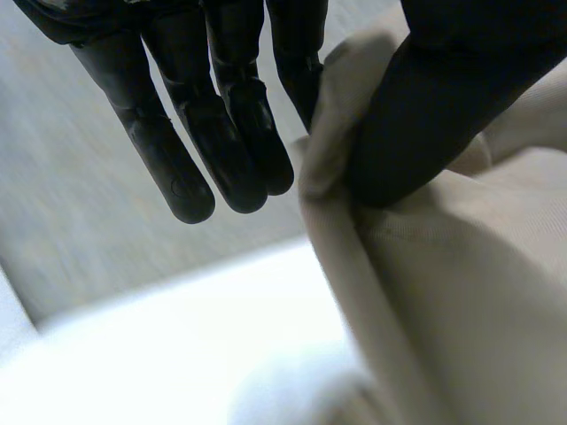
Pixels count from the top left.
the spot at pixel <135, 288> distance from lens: 25.1 inches.
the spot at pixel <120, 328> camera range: 20.7 inches.
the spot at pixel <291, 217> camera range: 25.5 inches.
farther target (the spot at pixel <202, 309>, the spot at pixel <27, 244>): The spot at pixel <27, 244>.
